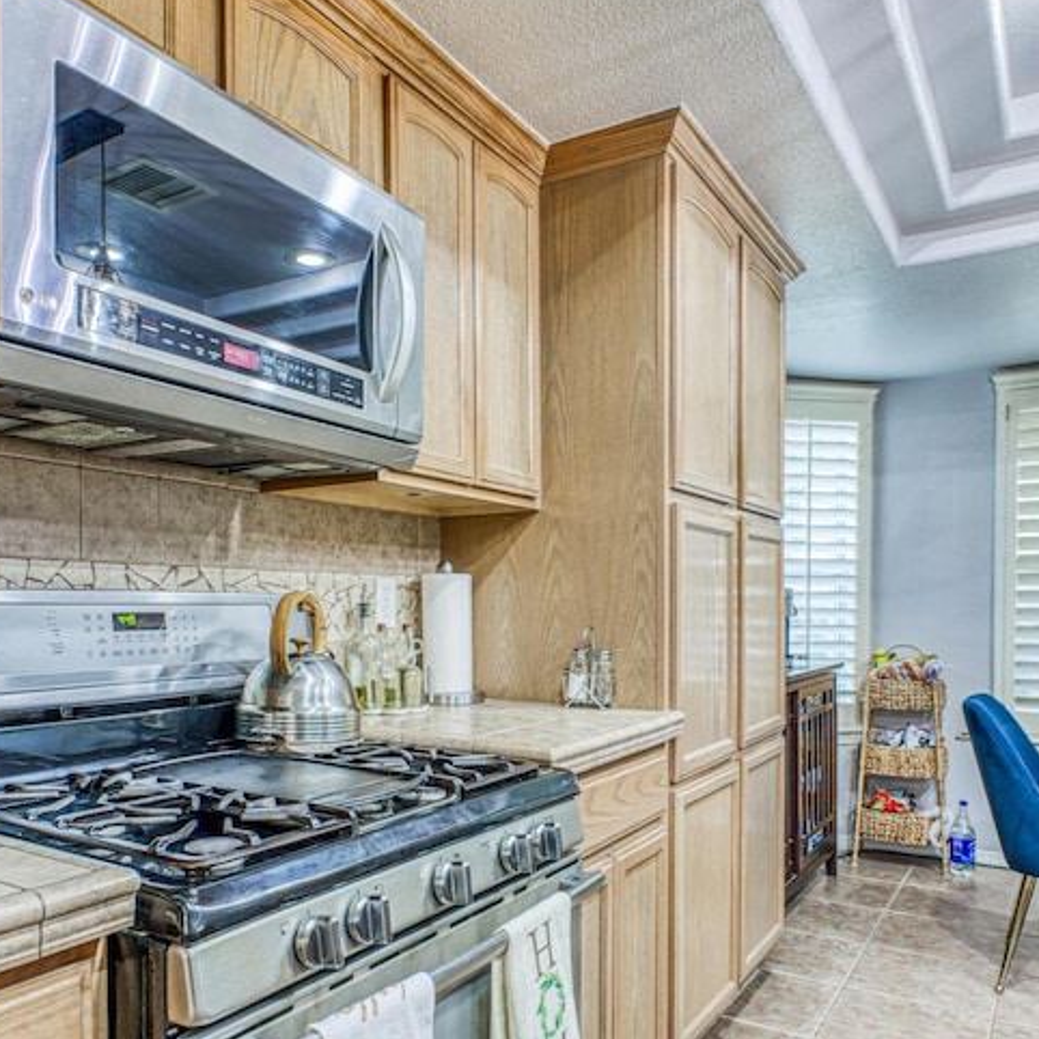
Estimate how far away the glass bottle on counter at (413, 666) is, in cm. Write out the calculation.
Edge pixels: (409, 626), (414, 708)
Physical span ≈ 19.2 cm
Span in the image = sqrt((414 - 409)^2 + (708 - 626)^2) = 82 px
Focal length ≈ 990 px
Distance from the camera = focal length * physical span / span in the image = 990 * 19.2 / 82 = 231.8 cm
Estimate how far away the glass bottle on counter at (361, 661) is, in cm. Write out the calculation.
Edge pixels: (363, 597), (363, 710)
Physical span ≈ 25.7 cm
Span in the image = 710 - 597 = 113 px
Distance from the camera = focal length * physical span / span in the image = 990 * 25.7 / 113 = 225.2 cm
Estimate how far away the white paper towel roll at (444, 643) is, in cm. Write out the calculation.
Edge pixels: (445, 563), (448, 706)
Physical span ≈ 35.2 cm
Span in the image = sqrt((448 - 445)^2 + (706 - 563)^2) = 143 px
Distance from the camera = focal length * physical span / span in the image = 990 * 35.2 / 143 = 243.7 cm
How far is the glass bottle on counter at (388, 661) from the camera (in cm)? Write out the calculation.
Edge pixels: (387, 625), (390, 710)
Physical span ≈ 20.0 cm
Span in the image = sqrt((390 - 387)^2 + (710 - 625)^2) = 85 px
Distance from the camera = focal length * physical span / span in the image = 990 * 20.0 / 85 = 232.9 cm
